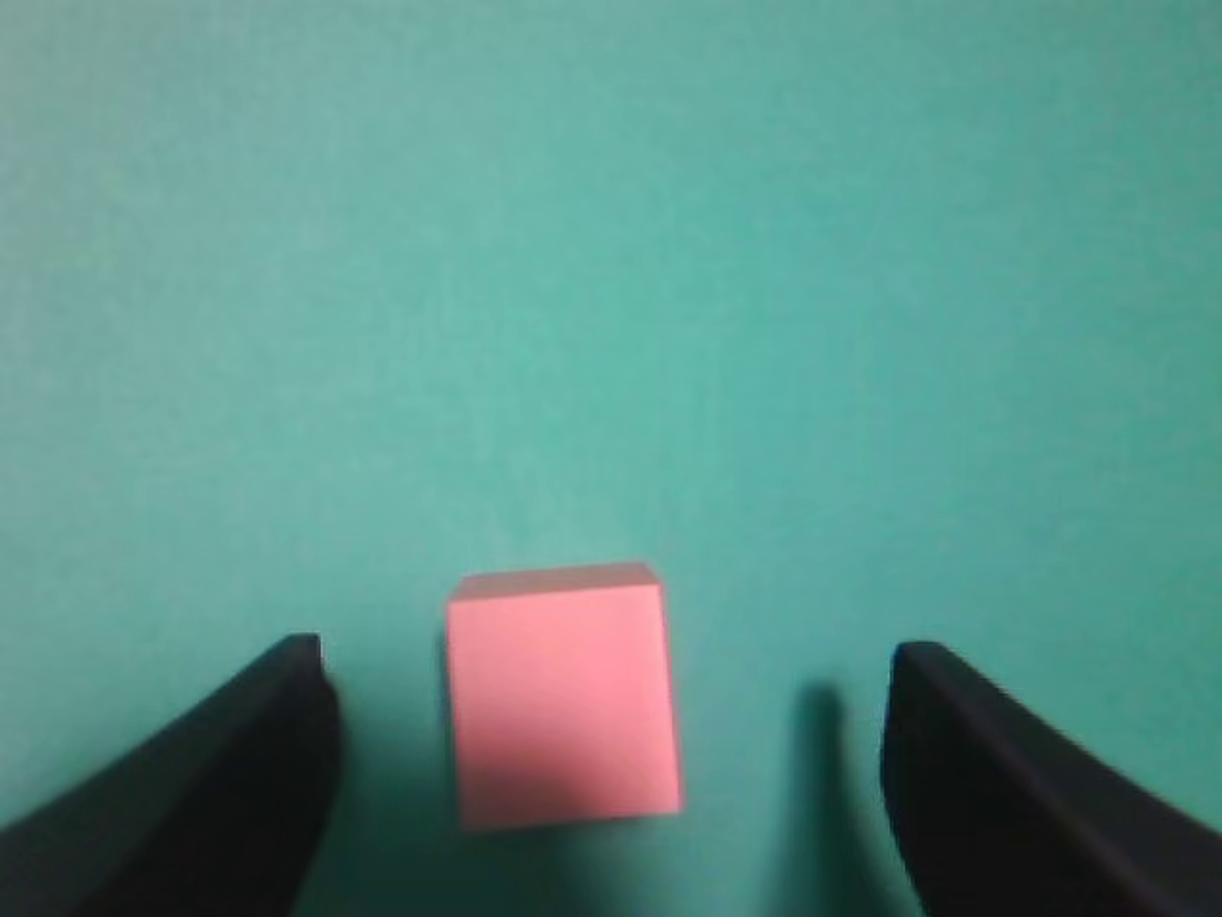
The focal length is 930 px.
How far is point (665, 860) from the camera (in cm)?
15.2
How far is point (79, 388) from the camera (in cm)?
15.2
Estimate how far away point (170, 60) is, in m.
0.158
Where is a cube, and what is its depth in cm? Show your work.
Location: (564, 698)
Endpoints: (449, 705), (673, 686)
Size in pixels = sqrt((673 - 449)**2 + (705 - 686)**2) = 225 px
Physical size ~ 3.0 cm
Depth = focal length * physical size / size in pixels = 930 * 3.0 / 225 = 12.4 cm
